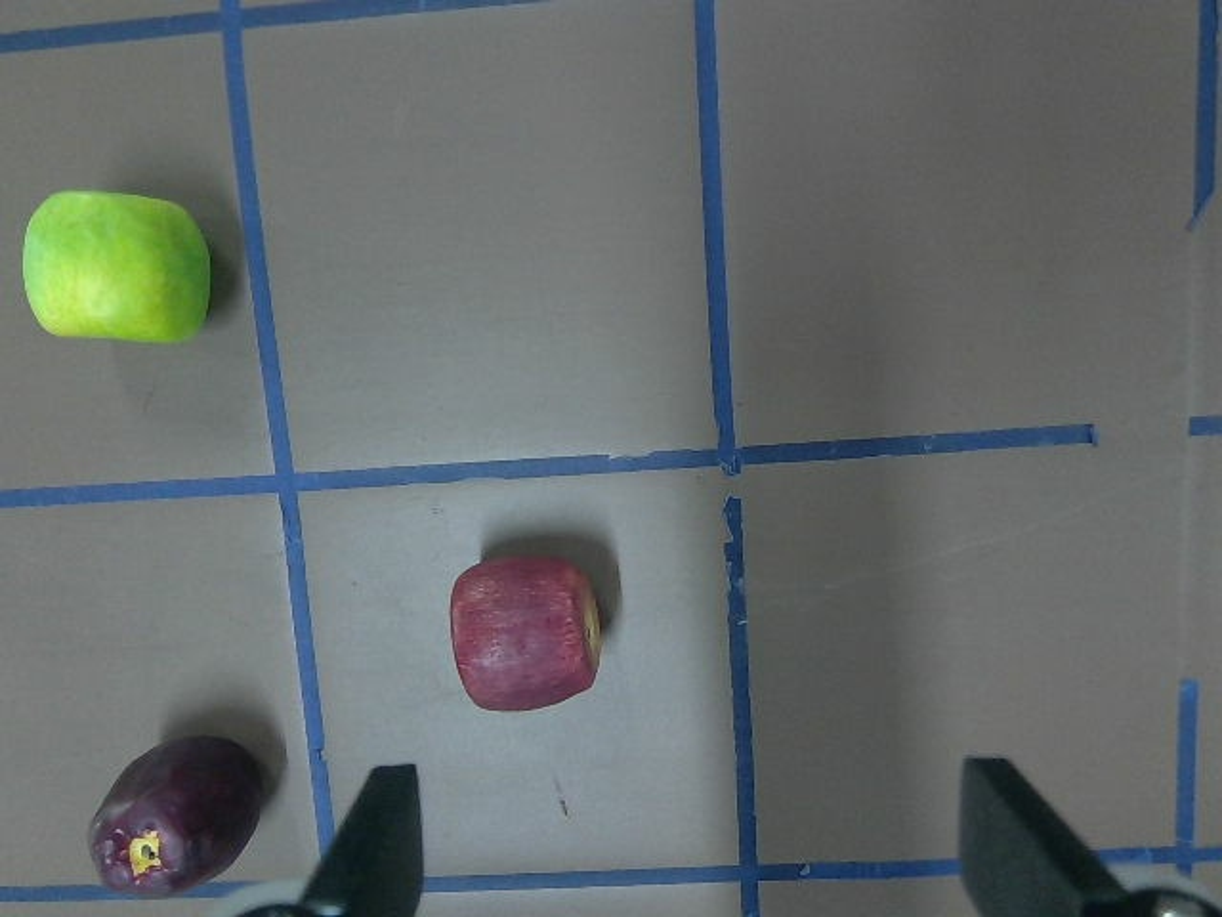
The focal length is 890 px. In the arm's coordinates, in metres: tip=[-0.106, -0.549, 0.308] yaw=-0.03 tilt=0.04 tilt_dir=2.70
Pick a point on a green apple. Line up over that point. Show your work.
Green apple: at (117, 268)
Going straight down, the gripper lands at: (666, 510)
Error right in the image: about -0.250 m
Error up in the image: about 0.129 m
Image right, in the arm's axes = (cos(yaw), sin(yaw)) = (cos(-0.03), sin(-0.03)) = (1.000, -0.030)
Image up, in the arm's axes = (-sin(yaw), cos(yaw)) = (0.030, 1.000)
Move = error right * image right + error up * image up = -0.250 * (1.000, -0.030) + 0.129 * (0.030, 1.000) = (-0.246, 0.137) m
New position = tip + move = (-0.106, -0.549) + (-0.246, 0.137) = (-0.352, -0.412) m
Length of the move = sqrt((-0.246)^2 + 0.137^2) = 0.282 m
Lined up before the move (within 0.02 m)? 0.282 >= 0.02, so no
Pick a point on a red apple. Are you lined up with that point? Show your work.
Red apple: at (524, 612)
Going straight down, the gripper lands at: (666, 510)
Error right in the image: about -0.069 m
Error up in the image: about -0.037 m
Image right, in the arm's axes = (cos(yaw), sin(yaw)) = (cos(-0.03), sin(-0.03)) = (1.000, -0.030)
Image up, in the arm's axes = (-sin(yaw), cos(yaw)) = (0.030, 1.000)
Move = error right * image right + error up * image up = -0.069 * (1.000, -0.030) + (-0.037) * (0.030, 1.000) = (-0.070, -0.035) m
New position = tip + move = (-0.106, -0.549) + (-0.070, -0.035) = (-0.176, -0.584) m
Length of the move = sqrt((-0.070)^2 + (-0.035)^2) = 0.078 m
Lined up (within 0.02 m)? 0.078 >= 0.02, so no
